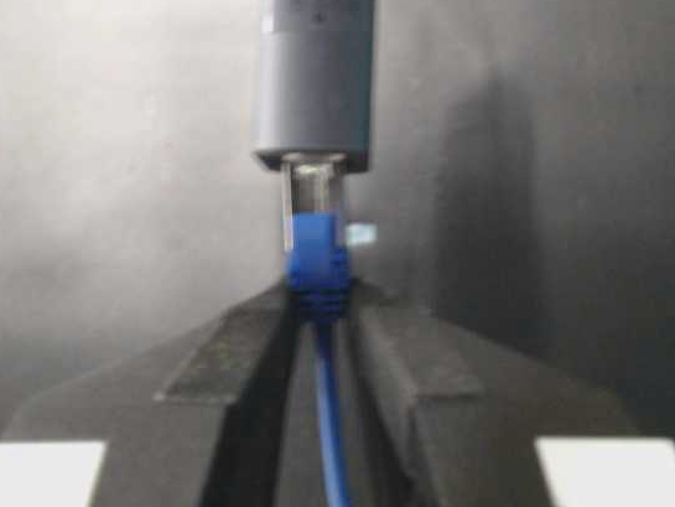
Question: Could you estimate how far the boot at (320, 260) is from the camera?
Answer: Roughly 141 mm.

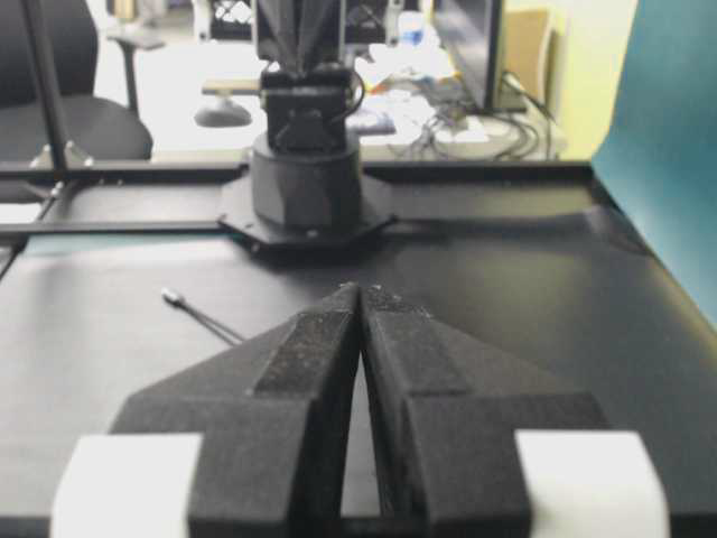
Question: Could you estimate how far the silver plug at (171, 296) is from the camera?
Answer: Roughly 683 mm.

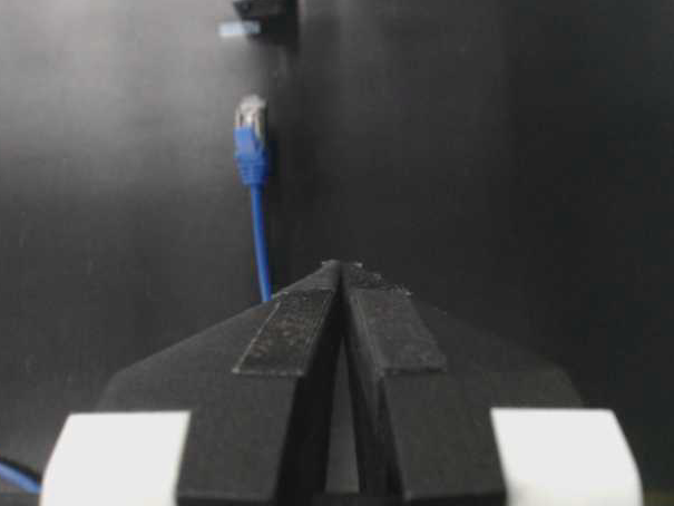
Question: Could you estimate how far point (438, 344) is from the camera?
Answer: Roughly 107 mm.

